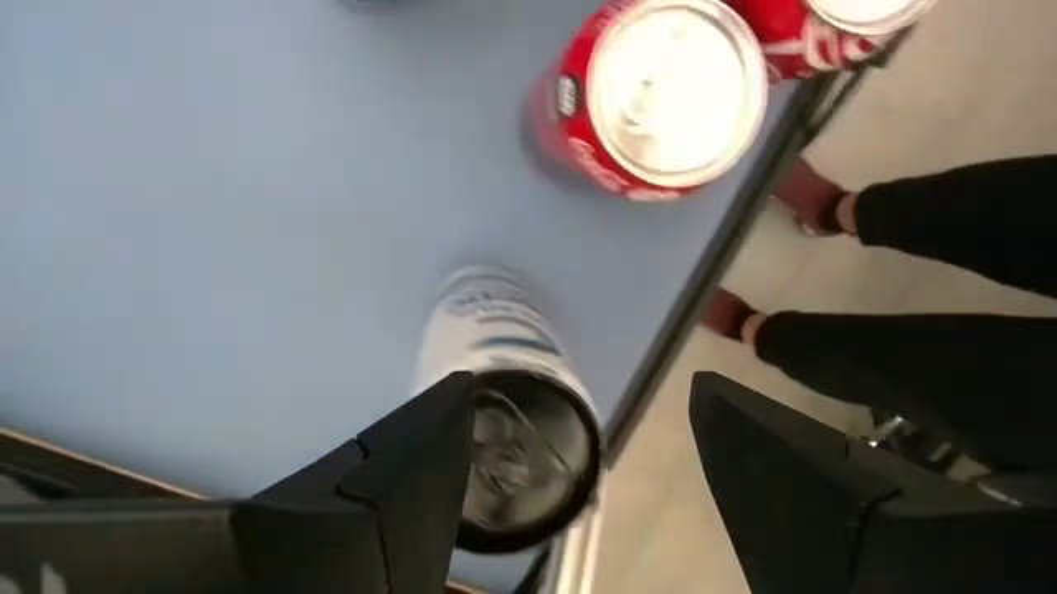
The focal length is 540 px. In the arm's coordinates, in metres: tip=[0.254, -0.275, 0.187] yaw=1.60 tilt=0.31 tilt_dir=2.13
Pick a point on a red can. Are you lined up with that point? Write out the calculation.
Red can: at (820, 35)
Spot straight below the gripper: (465, 278)
Error right in the picture: about 0.100 m
Error up in the picture: about 0.089 m
Picture right, in the arm's axes = (cos(yaw), sin(yaw)) = (cos(1.60), sin(1.60)) = (-0.029, 1.000)
Picture up, in the arm's axes = (-sin(yaw), cos(yaw)) = (-1.000, -0.029)
Move = error right * picture right + error up * picture up = 0.100 * (-0.029, 1.000) + 0.089 * (-1.000, -0.029) = (-0.092, 0.097) m
New position = tip + move = (0.254, -0.275) + (-0.092, 0.097) = (0.162, -0.178) m
Distance to move = sqrt((-0.092)^2 + 0.097^2) = 0.134 m
Lined up (within 0.02 m)? 0.134 >= 0.02, so no
